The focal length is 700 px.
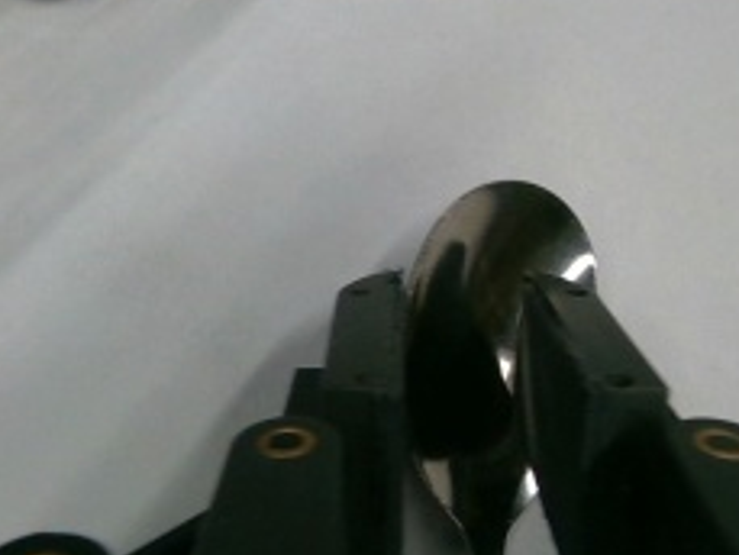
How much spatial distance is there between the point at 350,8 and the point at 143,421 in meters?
0.092

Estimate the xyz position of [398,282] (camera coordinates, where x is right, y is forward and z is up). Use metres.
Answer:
(0.004, 0.098, -0.001)

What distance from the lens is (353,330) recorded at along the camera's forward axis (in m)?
0.084

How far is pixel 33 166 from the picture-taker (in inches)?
5.21

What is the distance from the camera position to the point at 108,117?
0.137 meters

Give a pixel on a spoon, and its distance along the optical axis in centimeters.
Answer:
(488,301), 9.5 centimeters

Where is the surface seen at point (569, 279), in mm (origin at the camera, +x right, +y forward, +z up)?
(29, 99, 0)

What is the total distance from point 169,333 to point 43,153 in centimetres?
4.5

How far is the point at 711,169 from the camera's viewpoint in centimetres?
13.2

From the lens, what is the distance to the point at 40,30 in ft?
0.476

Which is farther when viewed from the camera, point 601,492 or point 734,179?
point 734,179

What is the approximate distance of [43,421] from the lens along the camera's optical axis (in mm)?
113

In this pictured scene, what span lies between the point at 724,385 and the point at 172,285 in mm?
95

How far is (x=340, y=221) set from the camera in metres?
0.128

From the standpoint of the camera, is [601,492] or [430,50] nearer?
[601,492]

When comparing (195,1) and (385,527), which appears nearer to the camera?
(385,527)

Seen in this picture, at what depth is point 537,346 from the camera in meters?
0.087

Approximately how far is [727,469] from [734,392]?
2.35 inches
